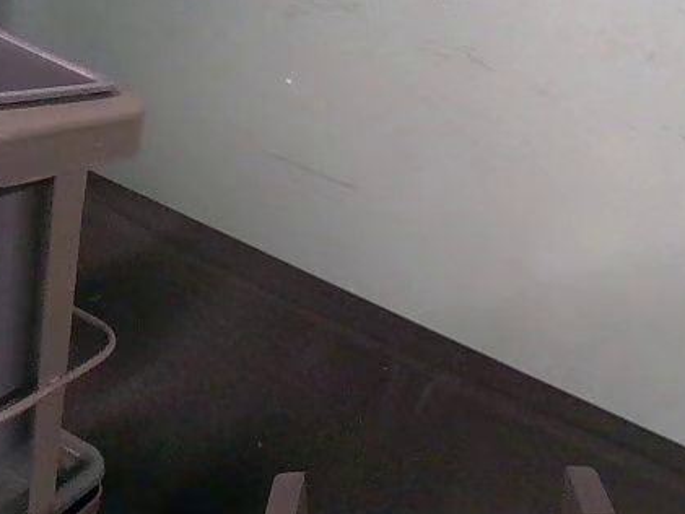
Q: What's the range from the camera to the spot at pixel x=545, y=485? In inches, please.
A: 12.7 inches
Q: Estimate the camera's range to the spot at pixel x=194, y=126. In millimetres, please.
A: 799 millimetres
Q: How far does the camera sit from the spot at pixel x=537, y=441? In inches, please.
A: 13.6 inches
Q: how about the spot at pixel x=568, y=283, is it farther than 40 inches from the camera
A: No
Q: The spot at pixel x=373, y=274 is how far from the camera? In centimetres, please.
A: 77.9 centimetres
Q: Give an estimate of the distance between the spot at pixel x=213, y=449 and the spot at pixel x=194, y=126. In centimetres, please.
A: 57.6 centimetres
